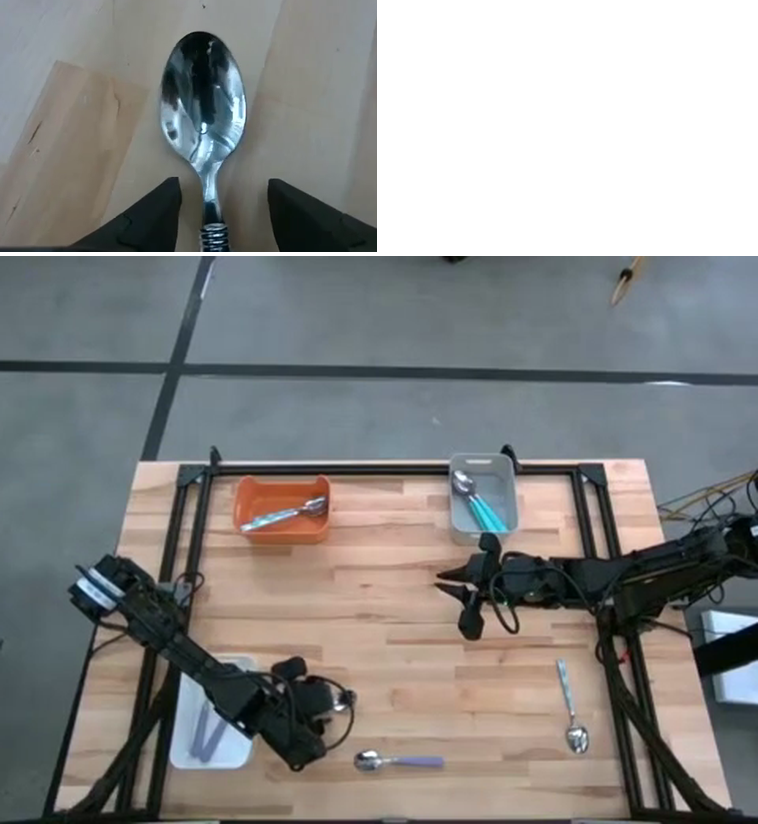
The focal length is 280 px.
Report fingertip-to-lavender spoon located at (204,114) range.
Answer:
3.1 centimeters
